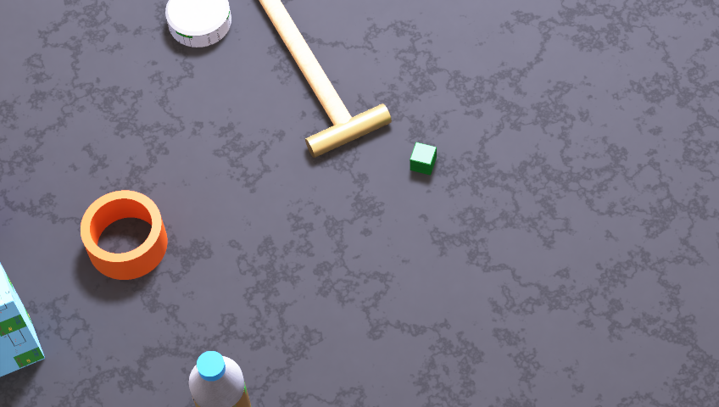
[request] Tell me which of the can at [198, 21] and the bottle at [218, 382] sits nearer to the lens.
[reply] The bottle
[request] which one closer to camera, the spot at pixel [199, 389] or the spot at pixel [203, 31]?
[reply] The spot at pixel [199, 389]
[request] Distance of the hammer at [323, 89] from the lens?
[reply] 196 centimetres
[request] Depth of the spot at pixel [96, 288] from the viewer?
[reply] 186 centimetres
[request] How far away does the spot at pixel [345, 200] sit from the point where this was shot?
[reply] 191 centimetres
